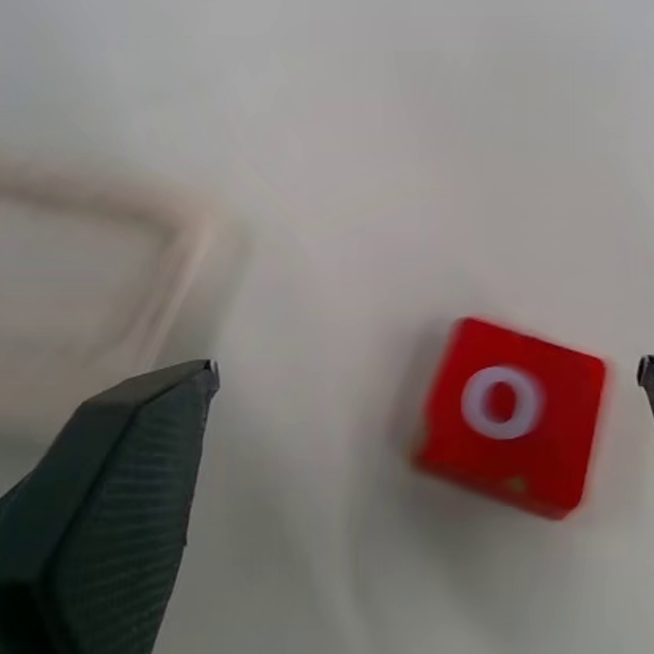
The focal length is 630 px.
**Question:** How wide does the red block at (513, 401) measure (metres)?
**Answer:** 0.031 metres

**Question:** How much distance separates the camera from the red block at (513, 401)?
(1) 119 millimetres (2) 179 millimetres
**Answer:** 1

